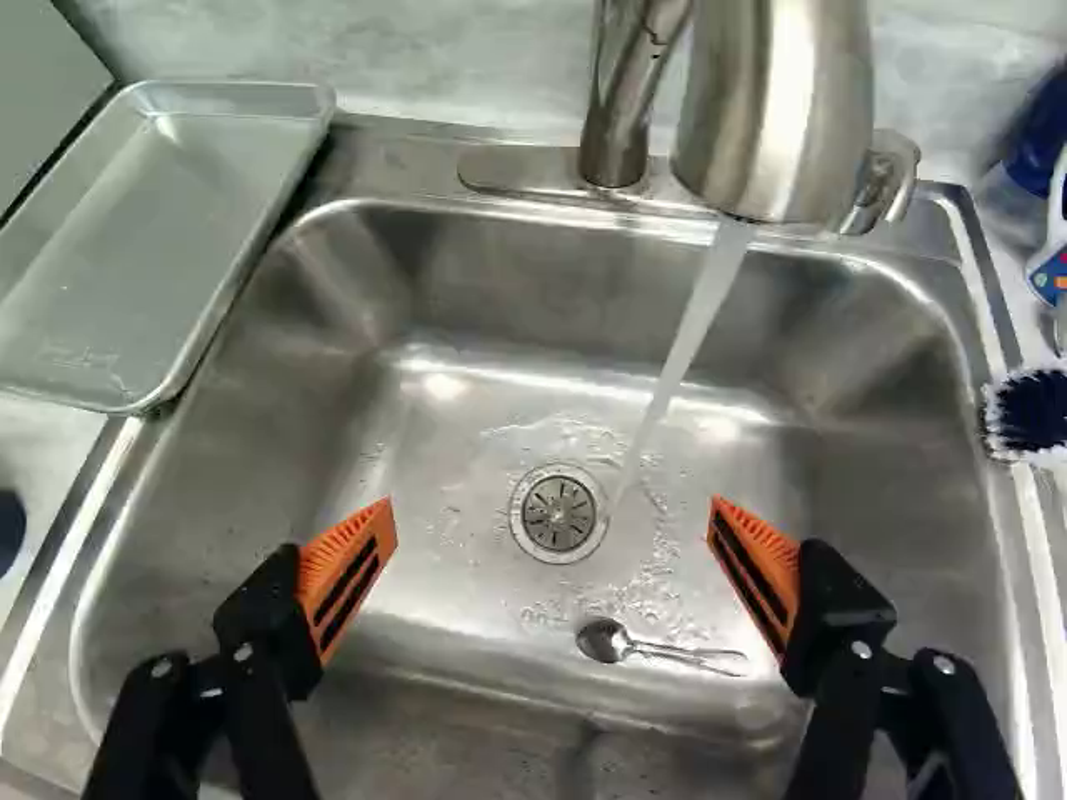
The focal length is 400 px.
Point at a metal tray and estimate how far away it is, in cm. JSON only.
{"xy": [135, 240], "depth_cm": 31.6}
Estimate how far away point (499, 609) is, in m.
0.413
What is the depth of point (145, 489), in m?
0.251
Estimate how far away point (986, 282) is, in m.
0.291
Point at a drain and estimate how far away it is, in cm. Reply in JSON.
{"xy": [557, 500], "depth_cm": 44.9}
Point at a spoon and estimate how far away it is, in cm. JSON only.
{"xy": [606, 640], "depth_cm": 39.9}
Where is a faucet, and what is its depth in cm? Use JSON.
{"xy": [779, 149], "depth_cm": 9.9}
